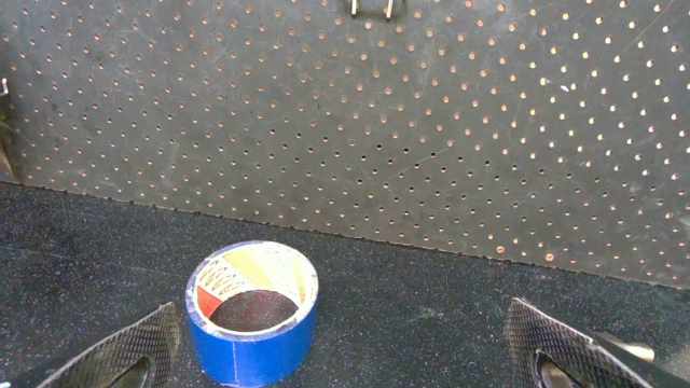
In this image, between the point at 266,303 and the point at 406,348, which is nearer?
the point at 406,348

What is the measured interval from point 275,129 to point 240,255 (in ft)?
0.425

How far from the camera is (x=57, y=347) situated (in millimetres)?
238

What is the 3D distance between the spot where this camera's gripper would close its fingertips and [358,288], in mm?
224

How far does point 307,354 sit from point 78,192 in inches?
12.84

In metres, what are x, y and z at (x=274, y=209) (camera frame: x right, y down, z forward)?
(-0.073, 0.013, 0.374)

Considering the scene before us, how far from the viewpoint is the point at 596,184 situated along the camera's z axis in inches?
12.89

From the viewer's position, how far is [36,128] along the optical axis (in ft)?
1.197

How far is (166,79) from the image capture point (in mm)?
329

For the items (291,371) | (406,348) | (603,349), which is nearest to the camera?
(603,349)

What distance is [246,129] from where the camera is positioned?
341 millimetres

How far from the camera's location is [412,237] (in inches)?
14.57

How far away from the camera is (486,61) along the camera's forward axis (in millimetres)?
296

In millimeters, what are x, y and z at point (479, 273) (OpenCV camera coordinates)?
(135, 75, 350)

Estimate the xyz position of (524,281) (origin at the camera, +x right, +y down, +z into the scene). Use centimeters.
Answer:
(17.9, 8.3, 34.6)

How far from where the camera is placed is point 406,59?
301 mm

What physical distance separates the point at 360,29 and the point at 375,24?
0.013 metres

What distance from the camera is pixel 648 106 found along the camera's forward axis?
0.297 meters

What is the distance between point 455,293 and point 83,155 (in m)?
0.404

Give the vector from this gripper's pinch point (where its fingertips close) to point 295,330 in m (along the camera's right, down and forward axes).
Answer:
(-0.030, 0.053, 0.122)

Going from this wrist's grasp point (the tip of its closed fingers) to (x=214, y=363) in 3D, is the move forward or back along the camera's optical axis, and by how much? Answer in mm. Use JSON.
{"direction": "forward", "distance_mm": 121}

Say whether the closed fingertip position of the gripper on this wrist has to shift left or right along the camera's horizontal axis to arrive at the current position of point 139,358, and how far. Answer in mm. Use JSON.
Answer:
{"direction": "left", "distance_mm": 46}

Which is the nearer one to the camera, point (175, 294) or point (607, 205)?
point (175, 294)

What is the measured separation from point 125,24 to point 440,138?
301 millimetres

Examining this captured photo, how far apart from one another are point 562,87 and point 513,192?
100mm

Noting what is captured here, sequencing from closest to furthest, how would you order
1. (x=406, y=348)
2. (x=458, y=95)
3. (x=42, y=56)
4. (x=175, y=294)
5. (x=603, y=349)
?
(x=603, y=349) → (x=406, y=348) → (x=175, y=294) → (x=458, y=95) → (x=42, y=56)

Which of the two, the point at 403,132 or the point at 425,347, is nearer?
the point at 425,347
